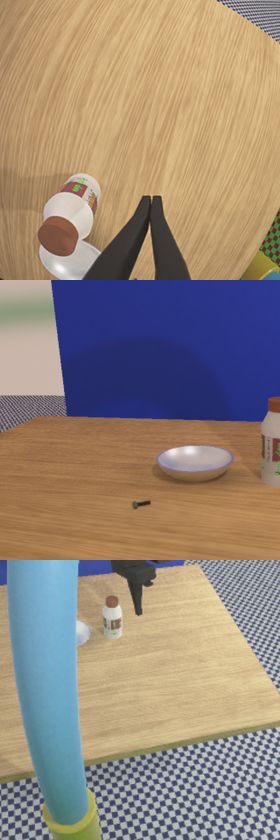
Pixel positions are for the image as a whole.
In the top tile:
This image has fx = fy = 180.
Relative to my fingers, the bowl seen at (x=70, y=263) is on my left.
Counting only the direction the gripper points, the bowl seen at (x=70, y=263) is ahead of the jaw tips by 0.060 metres.
